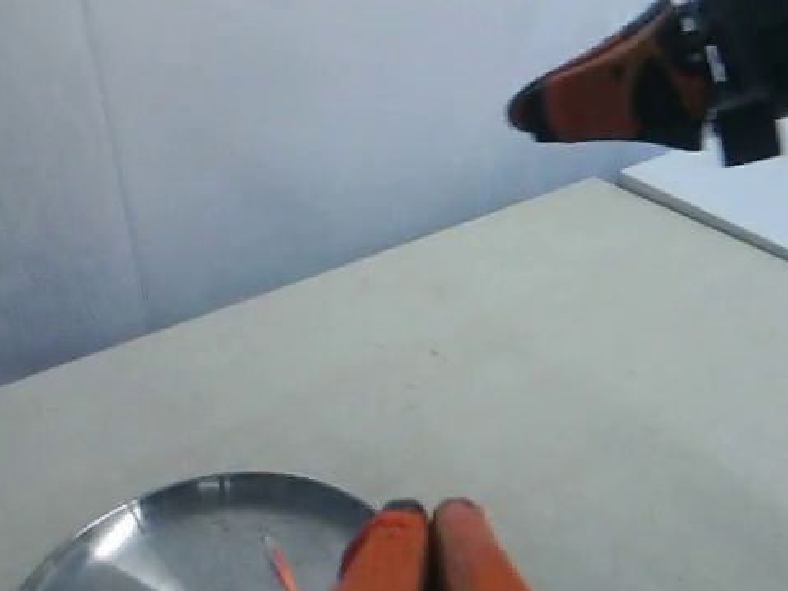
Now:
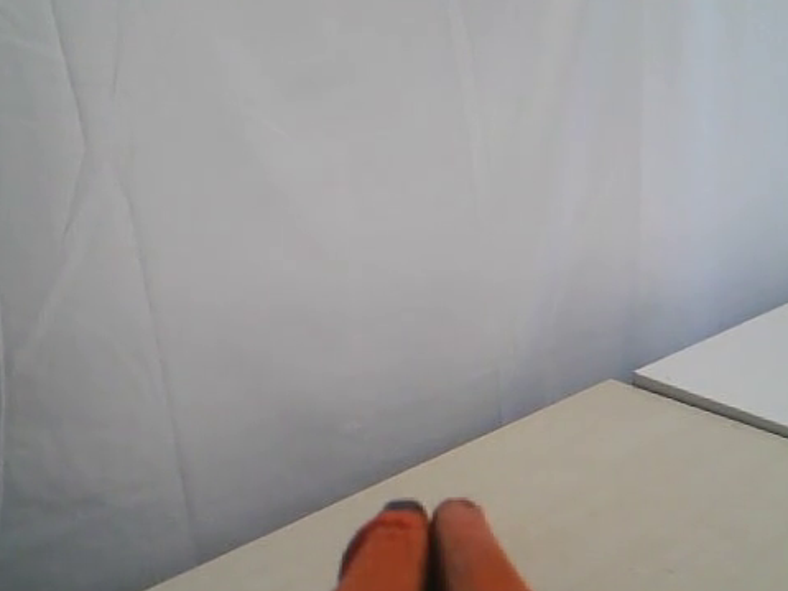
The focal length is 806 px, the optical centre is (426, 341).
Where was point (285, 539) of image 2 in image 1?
[242, 314]
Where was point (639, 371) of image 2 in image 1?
[625, 170]
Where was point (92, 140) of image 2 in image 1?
out of view
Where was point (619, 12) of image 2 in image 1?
out of view
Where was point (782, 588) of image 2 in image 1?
[742, 400]
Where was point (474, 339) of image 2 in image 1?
[457, 120]
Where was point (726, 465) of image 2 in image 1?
[704, 275]
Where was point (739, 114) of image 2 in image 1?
out of view
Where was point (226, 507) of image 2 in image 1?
[180, 277]
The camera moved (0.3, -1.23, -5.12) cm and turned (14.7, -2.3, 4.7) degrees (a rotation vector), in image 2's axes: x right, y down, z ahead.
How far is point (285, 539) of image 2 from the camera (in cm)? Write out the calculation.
Match in image 1: (242, 314)
Lens distortion: small
With the camera's turn undone = (242, 314) rotated by (-14.7, 2.3, -4.7) degrees = (278, 537)
Parallax in x = 278 - 285 = -7 px, too small to triangulate
Depth ~ 80.3 cm
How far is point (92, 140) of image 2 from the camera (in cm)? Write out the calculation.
Match in image 1: out of view, so can't triangulate
Depth ~ 72.7 cm
